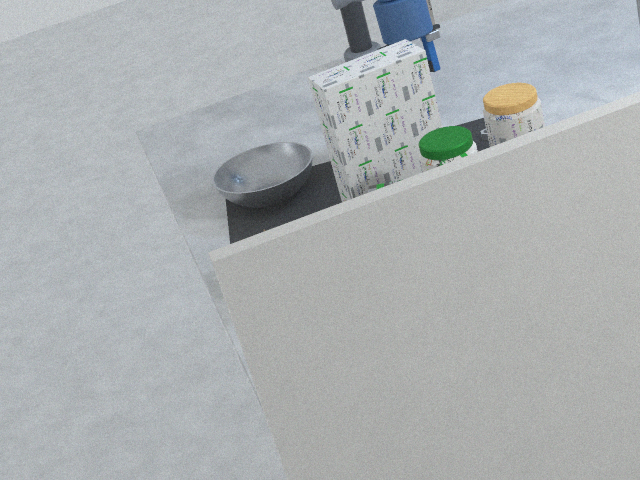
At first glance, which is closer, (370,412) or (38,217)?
(370,412)

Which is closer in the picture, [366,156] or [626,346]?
[626,346]

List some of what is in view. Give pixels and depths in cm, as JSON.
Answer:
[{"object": "box", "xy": [376, 116], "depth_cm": 166.8}]

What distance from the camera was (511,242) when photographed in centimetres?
116.1

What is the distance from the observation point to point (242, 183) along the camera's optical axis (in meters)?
1.906

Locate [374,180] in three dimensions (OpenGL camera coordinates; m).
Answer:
(0.076, 0.083, -1.706)

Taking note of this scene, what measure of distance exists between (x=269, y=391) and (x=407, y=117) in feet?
2.102

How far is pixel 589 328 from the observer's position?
1.232 m

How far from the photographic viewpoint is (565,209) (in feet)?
3.817

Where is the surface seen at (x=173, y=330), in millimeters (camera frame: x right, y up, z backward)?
(-390, -241, -3248)

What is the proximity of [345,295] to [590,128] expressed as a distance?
0.904 ft

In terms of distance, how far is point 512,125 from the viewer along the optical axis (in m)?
1.680

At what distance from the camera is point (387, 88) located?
65.26 inches

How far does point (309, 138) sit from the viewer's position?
202.4 cm

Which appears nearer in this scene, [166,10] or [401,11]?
[401,11]

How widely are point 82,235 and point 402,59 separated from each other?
94.97 inches

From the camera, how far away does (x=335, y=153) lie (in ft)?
5.572

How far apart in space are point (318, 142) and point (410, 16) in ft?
0.978
